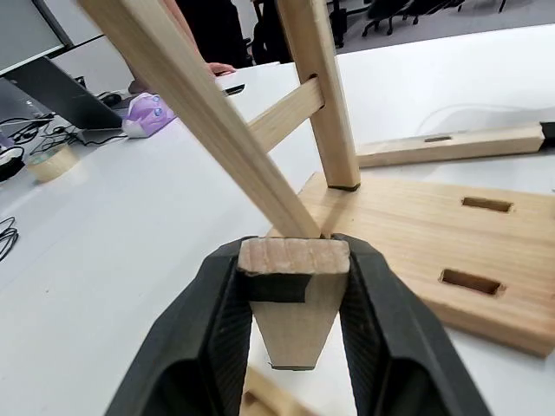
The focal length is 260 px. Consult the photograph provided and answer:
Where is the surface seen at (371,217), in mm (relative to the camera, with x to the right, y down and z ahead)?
(83, -7, 258)

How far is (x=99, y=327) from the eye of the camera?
285 mm

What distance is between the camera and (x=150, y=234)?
379 mm

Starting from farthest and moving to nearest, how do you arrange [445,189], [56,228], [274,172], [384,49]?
[384,49]
[56,228]
[445,189]
[274,172]

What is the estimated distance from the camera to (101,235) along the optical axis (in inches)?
16.31

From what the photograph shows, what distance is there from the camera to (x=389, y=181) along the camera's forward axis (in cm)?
28.8

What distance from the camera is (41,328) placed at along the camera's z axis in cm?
30.8

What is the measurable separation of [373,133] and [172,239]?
333mm

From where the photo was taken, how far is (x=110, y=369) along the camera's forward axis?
9.64 inches

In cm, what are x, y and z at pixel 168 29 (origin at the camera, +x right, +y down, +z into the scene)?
(-5.8, -9.5, 12.8)

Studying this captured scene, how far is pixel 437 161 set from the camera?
0.321m

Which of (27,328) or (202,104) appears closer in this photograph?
(202,104)

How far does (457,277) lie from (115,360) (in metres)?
0.309

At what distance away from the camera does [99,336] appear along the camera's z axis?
27.5 centimetres

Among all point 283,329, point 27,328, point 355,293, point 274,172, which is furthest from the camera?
point 27,328

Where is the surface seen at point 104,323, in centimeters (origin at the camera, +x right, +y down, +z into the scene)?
(-19.8, 10.7, 28.6)

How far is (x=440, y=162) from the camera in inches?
12.59

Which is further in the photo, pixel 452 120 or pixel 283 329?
pixel 452 120

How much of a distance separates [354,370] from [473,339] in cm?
15.9

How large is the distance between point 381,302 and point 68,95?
1.013 m

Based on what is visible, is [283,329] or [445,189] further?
[445,189]

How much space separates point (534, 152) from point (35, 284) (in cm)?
65.4

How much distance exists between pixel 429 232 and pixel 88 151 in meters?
0.892
